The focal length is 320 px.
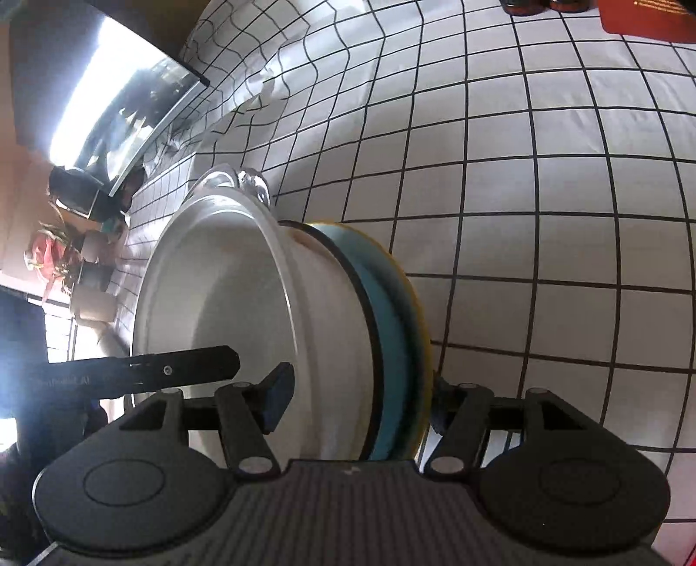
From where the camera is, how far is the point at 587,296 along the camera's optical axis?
128 mm

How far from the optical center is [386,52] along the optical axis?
10.31 inches

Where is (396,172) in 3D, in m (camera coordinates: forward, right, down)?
(0.221, 0.033, -0.087)

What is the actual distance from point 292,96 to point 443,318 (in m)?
0.341

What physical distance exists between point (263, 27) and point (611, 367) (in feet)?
1.639

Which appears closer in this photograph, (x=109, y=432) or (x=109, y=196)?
(x=109, y=432)

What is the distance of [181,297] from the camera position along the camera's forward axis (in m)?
0.155

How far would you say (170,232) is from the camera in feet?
0.441

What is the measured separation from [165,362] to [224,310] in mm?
44

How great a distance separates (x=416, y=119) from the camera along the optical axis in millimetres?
221

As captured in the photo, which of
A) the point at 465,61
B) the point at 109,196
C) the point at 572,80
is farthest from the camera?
the point at 109,196

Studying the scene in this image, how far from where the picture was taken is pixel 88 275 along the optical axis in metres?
0.719

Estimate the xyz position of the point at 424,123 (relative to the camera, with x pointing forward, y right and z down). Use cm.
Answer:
(21.5, 5.6, -12.8)

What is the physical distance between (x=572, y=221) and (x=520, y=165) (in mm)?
48

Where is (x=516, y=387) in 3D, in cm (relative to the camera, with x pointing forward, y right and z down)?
(14.2, 8.3, 4.7)

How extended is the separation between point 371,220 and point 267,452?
0.617 feet

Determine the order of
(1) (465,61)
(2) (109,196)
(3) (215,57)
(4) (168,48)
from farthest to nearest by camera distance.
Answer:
1. (2) (109,196)
2. (3) (215,57)
3. (4) (168,48)
4. (1) (465,61)

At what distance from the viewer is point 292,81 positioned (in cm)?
34.3

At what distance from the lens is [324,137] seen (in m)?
0.285

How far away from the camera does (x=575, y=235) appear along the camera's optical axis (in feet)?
0.448

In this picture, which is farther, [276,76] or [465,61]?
[276,76]

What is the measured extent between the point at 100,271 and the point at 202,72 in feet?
2.277

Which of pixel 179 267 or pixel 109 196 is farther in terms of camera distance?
pixel 109 196
